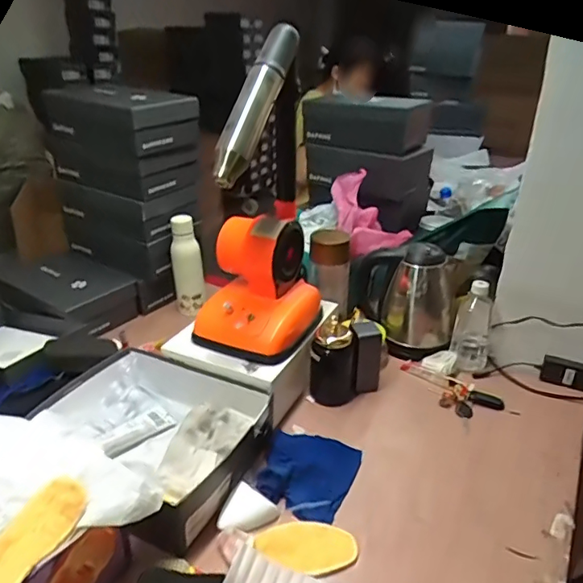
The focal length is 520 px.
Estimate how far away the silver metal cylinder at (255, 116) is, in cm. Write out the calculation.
Endpoints: (288, 23), (219, 187)
Real size ≈ 25.9 cm
Apparent size = sqrt((288 - 219)^2 + (187 - 23)^2) = 178 px
Distance = focal length * real size / apparent size = 520 * 25.9 / 178 = 75.7 cm
